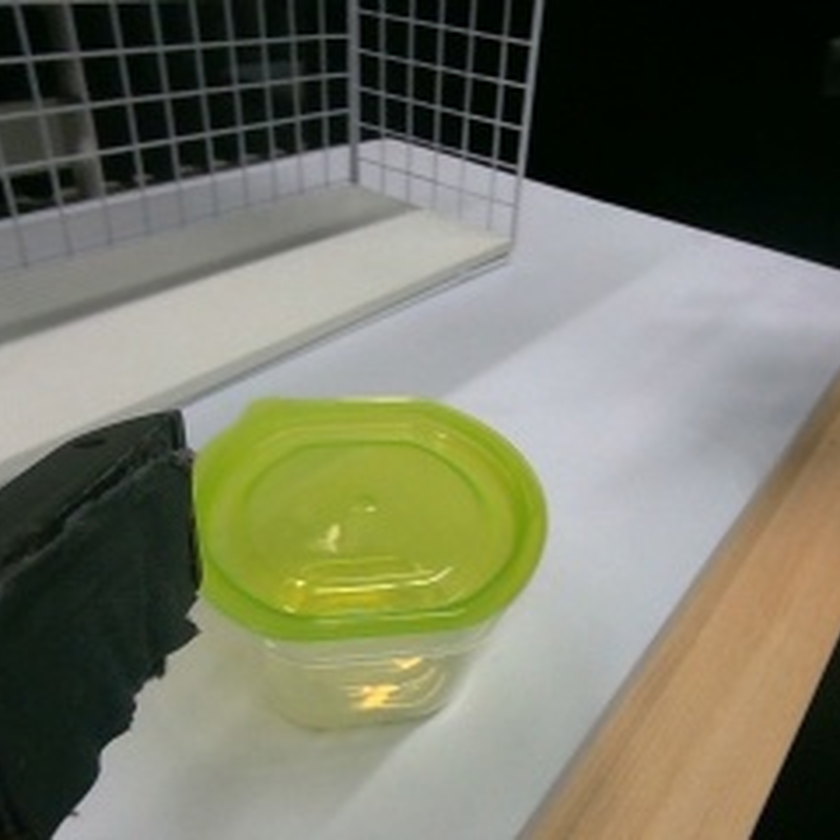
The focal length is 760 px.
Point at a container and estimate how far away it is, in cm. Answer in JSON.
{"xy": [369, 498], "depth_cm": 22.2}
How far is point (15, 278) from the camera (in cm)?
40.8
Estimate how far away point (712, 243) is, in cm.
61.5
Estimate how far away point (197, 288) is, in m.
0.423
